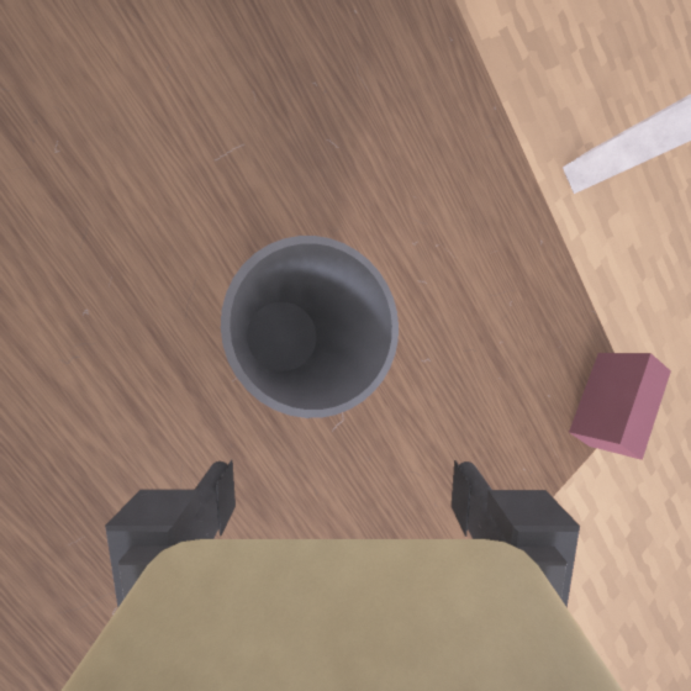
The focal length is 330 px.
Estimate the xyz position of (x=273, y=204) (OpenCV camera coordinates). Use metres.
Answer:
(-0.045, -0.088, 0.206)

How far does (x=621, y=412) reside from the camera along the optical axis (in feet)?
0.85

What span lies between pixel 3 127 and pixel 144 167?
0.06 m

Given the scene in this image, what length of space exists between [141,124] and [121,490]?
0.652ft

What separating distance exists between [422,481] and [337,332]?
0.435 ft

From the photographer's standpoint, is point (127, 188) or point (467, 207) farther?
point (467, 207)

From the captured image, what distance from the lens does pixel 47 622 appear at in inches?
6.47

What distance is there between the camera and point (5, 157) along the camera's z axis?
0.16 m

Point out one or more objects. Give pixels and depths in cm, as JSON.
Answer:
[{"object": "cup", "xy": [309, 326], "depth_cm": 20.8}, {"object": "block", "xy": [621, 402], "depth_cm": 26.4}]

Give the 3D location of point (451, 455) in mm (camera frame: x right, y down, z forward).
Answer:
(78, 82, 246)

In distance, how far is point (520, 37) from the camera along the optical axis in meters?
1.21

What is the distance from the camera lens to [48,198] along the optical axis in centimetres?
16.8

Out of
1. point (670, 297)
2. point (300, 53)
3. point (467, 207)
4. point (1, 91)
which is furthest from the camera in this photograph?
point (670, 297)

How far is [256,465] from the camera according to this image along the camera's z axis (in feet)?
0.65

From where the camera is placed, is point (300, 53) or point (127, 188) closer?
point (127, 188)

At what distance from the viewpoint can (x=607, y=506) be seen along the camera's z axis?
131.8 centimetres

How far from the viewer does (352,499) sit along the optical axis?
8.65 inches

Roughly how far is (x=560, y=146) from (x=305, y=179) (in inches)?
59.26
